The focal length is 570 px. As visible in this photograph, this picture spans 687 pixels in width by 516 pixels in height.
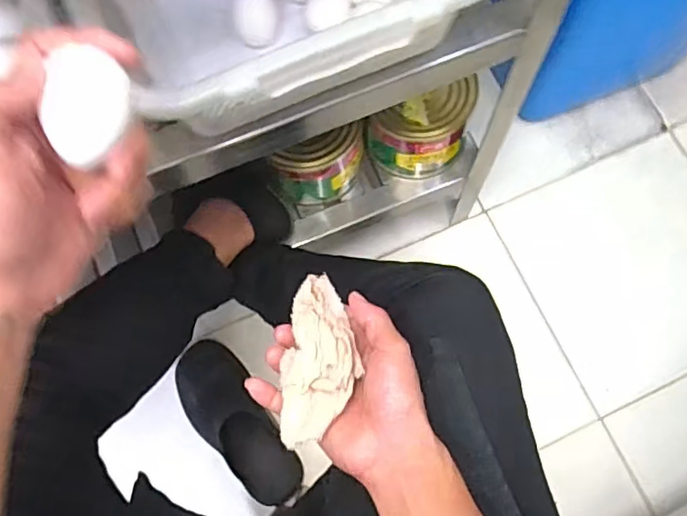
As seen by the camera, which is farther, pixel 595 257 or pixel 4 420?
pixel 595 257

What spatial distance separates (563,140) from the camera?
42.12 inches

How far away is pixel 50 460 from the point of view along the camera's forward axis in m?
0.449

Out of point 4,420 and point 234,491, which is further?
point 234,491

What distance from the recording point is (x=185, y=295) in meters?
0.645

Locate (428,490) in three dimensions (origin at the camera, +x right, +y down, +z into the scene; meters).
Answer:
(0.053, 0.145, 0.351)

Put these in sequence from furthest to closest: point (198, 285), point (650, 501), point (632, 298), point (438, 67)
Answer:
point (632, 298) > point (650, 501) > point (198, 285) > point (438, 67)

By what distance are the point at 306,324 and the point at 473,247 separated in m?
0.657

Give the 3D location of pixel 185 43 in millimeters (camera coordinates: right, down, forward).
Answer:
(-150, -206, 555)

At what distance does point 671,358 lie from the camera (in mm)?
952

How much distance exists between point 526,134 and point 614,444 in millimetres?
570

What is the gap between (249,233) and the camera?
2.397 feet

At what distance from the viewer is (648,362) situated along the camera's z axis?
0.949 m

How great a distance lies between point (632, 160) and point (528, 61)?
606 millimetres

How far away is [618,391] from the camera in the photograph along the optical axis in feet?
3.073

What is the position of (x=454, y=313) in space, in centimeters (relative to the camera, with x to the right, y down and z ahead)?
(8.7, 4.3, 44.1)

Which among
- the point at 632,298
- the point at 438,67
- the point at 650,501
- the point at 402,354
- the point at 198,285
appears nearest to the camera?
the point at 402,354

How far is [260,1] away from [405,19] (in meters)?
0.160

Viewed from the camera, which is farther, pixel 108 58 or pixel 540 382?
pixel 540 382

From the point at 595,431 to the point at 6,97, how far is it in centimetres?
94.1

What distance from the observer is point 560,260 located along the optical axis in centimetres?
100.0

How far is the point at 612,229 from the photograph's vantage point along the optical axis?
3.294ft

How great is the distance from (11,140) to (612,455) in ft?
3.093
